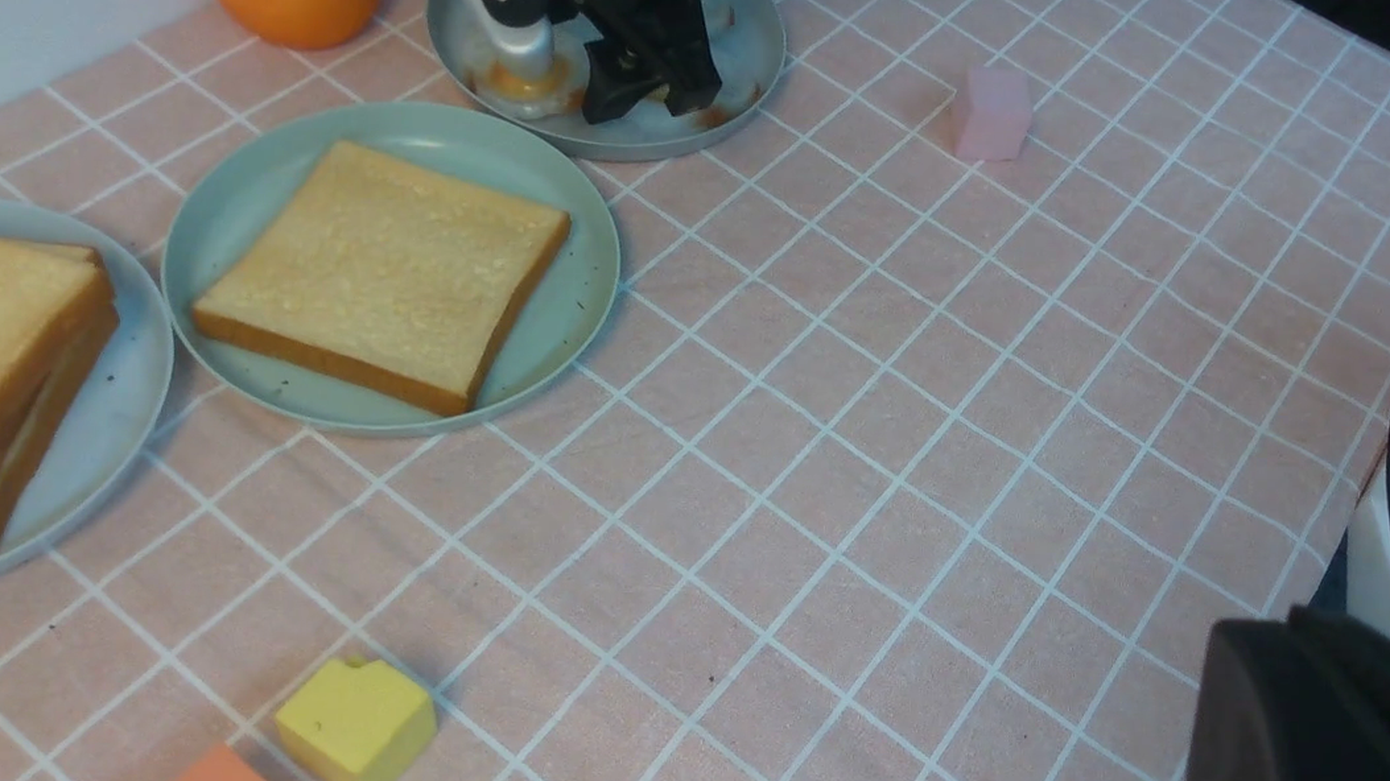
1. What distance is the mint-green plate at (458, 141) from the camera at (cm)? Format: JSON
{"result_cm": 61.4}
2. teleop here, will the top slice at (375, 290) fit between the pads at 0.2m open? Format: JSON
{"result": true}
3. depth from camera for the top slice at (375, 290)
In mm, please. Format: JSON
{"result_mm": 522}
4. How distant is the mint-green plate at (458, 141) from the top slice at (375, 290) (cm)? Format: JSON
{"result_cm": 12.7}
